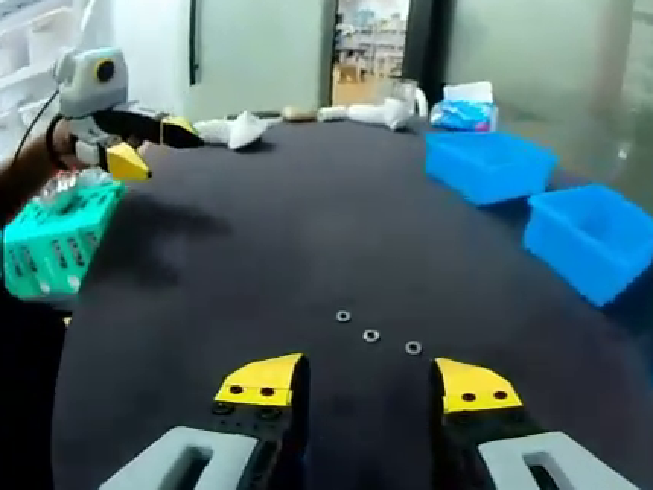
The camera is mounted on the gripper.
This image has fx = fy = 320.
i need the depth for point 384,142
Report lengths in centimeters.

51.9cm

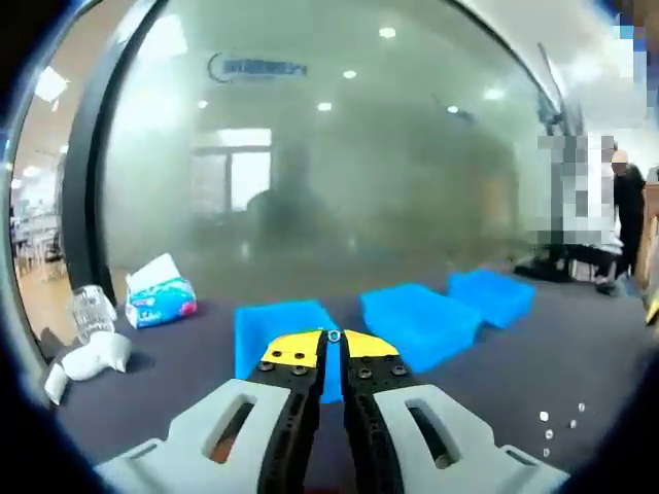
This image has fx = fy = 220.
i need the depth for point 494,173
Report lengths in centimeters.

65.1cm

